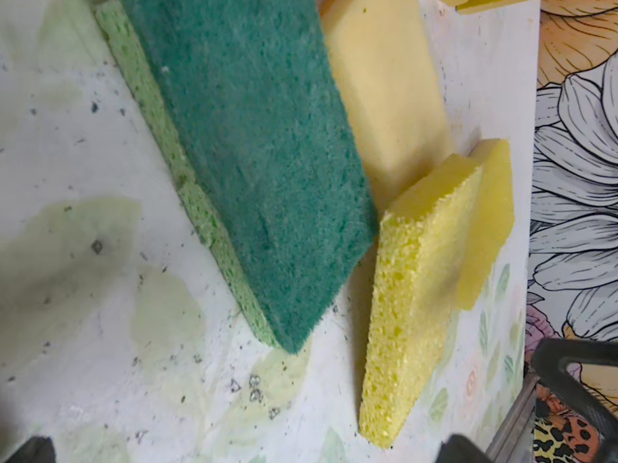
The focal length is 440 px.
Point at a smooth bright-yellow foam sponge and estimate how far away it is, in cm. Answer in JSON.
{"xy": [427, 223], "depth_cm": 16.6}
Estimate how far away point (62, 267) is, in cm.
10.8
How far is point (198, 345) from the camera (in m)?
0.142
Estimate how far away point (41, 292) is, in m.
0.105
